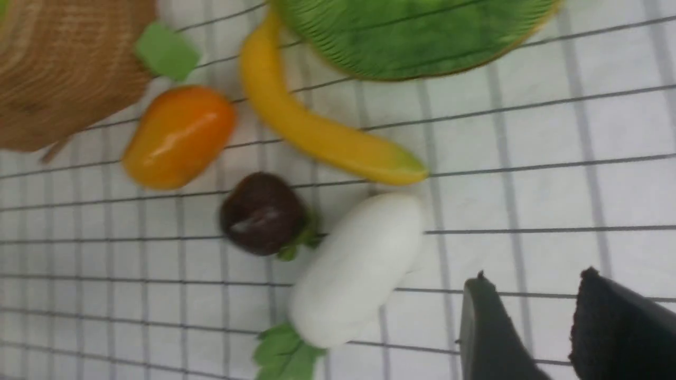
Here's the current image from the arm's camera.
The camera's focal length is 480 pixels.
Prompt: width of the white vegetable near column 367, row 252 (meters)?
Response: Close to 0.06 m.

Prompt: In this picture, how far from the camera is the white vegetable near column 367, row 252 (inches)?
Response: It's roughly 12 in from the lens.

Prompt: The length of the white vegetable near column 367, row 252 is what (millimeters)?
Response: Roughly 119 mm.

